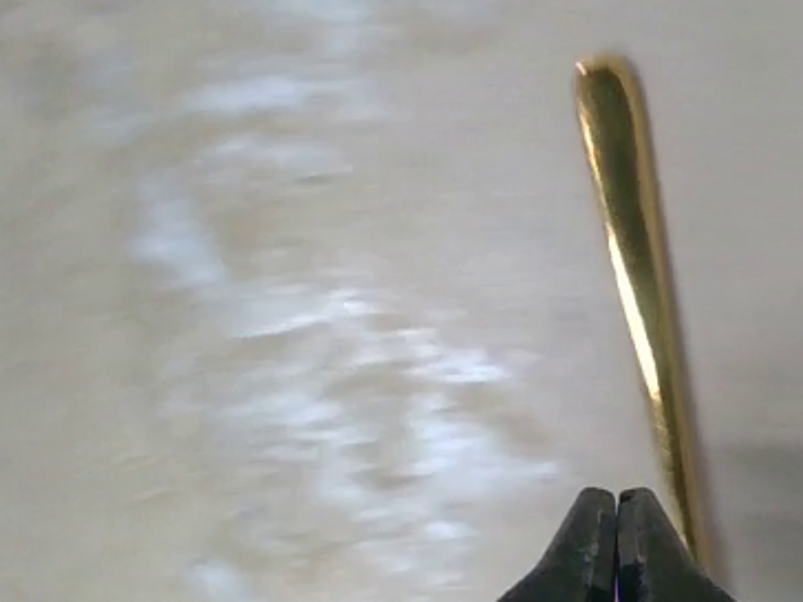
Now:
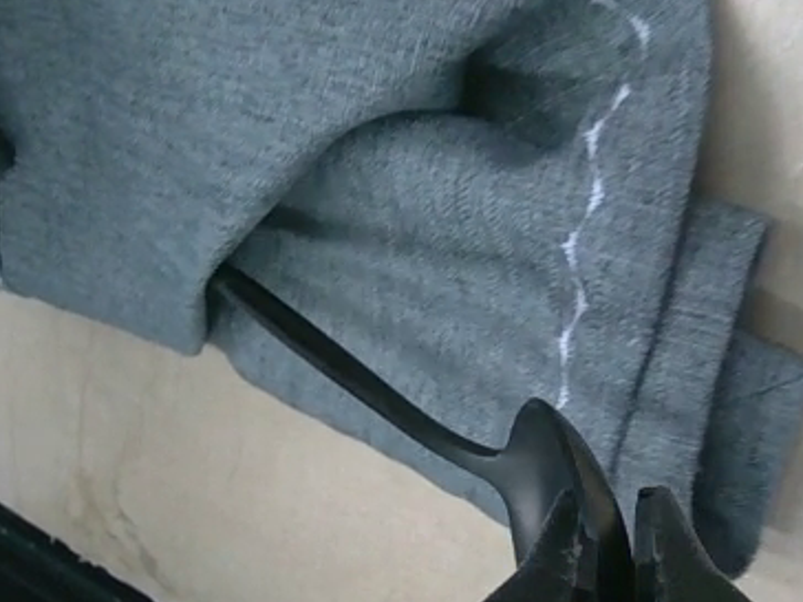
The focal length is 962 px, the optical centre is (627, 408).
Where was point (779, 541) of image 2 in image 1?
out of view
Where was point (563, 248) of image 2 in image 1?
out of view
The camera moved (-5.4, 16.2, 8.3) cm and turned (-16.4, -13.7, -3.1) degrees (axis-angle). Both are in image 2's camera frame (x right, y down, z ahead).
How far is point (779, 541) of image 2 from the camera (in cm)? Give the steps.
Match in image 1: out of view, so can't triangulate
Depth ≈ 23.0 cm
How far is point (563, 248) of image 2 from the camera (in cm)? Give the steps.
Match in image 1: out of view, so can't triangulate
Depth ≈ 18.8 cm
